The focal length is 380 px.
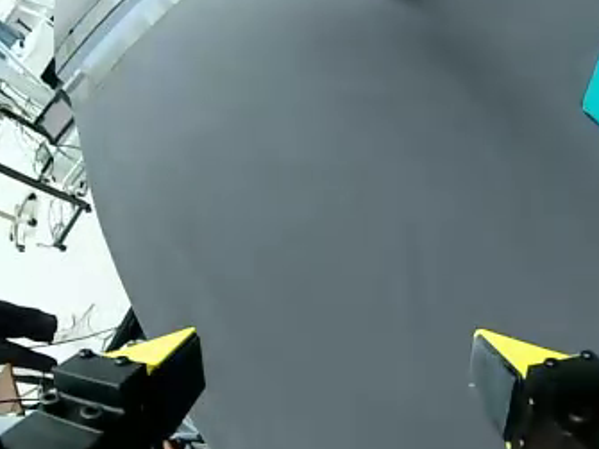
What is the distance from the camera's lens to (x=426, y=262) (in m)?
0.411

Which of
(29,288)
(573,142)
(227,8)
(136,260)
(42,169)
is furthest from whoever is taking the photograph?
(29,288)

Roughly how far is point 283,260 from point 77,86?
886mm

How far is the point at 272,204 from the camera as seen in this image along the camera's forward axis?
1.695 ft

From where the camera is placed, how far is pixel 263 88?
1.920 feet

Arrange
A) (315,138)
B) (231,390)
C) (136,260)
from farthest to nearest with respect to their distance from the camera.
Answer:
(136,260) > (315,138) > (231,390)

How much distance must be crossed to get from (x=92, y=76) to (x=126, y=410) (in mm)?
1087

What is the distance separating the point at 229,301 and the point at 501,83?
47.5 centimetres

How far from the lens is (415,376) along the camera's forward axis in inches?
15.03

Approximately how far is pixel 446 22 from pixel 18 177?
76.06 inches

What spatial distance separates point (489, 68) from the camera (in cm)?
43.6

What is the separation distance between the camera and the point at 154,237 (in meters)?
0.596

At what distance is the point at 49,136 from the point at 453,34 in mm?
2043

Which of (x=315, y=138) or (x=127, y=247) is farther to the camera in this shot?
(x=127, y=247)

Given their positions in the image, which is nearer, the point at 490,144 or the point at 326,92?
the point at 490,144

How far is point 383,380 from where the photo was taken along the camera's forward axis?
39.5 cm

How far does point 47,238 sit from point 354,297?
2445mm

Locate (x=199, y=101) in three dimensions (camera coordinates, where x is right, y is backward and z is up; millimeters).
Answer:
(-186, -642, 221)

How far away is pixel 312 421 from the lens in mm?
415

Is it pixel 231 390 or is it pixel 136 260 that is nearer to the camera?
pixel 231 390

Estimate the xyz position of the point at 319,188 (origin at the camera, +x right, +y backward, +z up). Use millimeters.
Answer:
(26, -493, 47)

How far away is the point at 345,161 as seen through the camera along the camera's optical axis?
1.599ft

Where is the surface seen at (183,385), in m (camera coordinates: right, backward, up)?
(-0.036, -0.103, -0.049)
